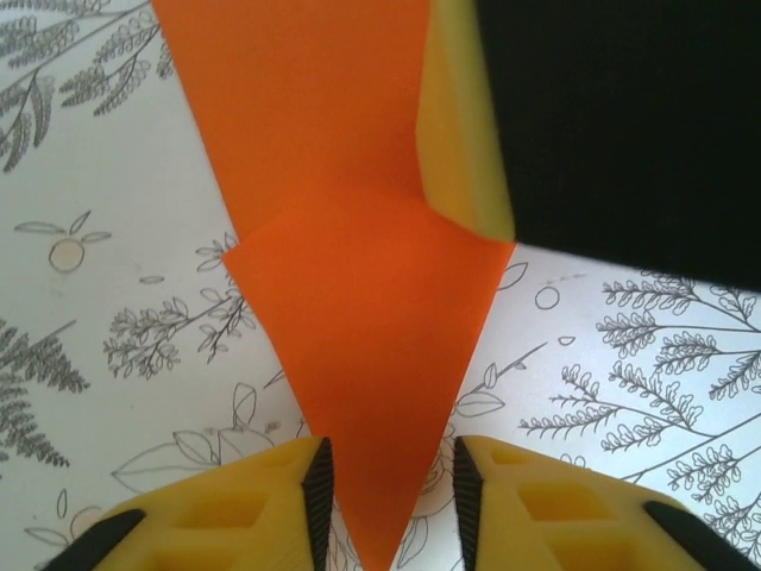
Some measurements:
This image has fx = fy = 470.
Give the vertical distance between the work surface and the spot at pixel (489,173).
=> Measured up from the work surface, the spot at pixel (489,173) is at 6.4 cm.
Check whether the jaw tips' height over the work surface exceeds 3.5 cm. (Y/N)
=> N
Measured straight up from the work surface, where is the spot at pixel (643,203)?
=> Relative to the work surface, the height of the spot at pixel (643,203) is 7.6 cm.
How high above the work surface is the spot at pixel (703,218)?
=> Relative to the work surface, the height of the spot at pixel (703,218) is 7.9 cm.
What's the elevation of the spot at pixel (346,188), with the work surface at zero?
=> Relative to the work surface, the height of the spot at pixel (346,188) is 0.0 cm.
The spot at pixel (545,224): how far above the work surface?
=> The spot at pixel (545,224) is 6.8 cm above the work surface.
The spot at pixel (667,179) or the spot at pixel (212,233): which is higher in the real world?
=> The one that's higher is the spot at pixel (667,179).
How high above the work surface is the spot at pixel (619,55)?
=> Relative to the work surface, the height of the spot at pixel (619,55) is 7.6 cm.
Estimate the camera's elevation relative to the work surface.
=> The lens's height over the work surface is 11.6 cm.
